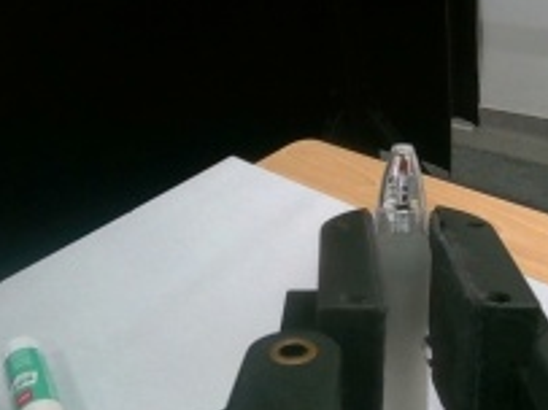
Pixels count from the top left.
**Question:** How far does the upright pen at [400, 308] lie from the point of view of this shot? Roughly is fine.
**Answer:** ~9 centimetres

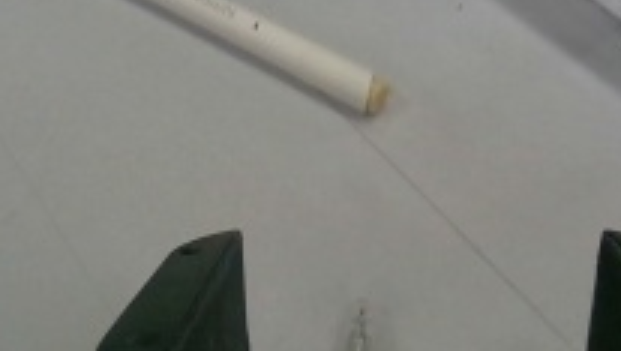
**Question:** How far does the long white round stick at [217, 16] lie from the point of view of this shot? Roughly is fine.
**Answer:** ~23 centimetres

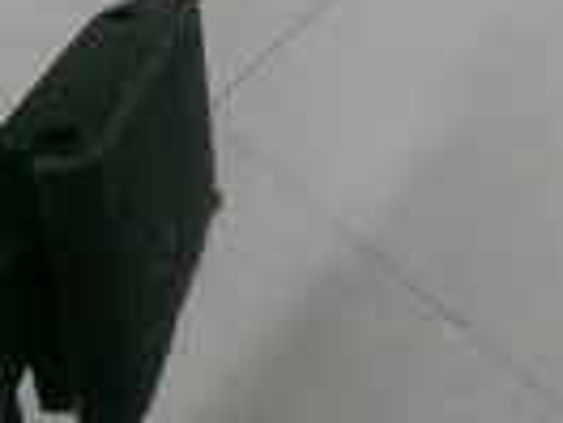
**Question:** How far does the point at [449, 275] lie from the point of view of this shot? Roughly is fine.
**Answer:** ~14 centimetres

